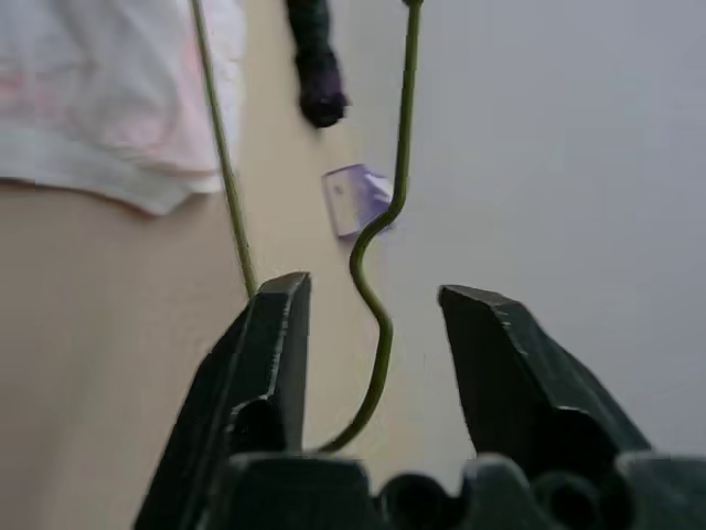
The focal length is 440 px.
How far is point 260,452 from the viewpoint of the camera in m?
0.07

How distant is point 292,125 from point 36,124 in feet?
1.21

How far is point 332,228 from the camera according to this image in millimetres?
597

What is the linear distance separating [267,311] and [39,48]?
22.8 cm

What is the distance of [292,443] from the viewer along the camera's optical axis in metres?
0.07

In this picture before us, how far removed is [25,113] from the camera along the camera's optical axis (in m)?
0.20

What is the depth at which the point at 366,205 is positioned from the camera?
0.59m

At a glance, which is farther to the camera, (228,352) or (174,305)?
(174,305)

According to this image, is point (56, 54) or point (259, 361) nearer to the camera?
point (259, 361)

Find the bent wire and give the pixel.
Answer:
(381, 331)

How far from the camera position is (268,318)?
0.07 meters

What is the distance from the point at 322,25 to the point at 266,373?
2.159ft

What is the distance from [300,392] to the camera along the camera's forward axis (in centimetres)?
7.9

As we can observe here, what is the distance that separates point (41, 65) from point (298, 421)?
0.23 m

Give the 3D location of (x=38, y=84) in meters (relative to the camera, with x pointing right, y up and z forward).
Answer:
(-0.151, 0.085, 0.209)

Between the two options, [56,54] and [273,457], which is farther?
[56,54]

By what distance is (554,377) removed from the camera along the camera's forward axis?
0.07 m

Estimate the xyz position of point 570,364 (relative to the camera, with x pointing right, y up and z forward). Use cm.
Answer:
(3.4, -1.6, 6.7)
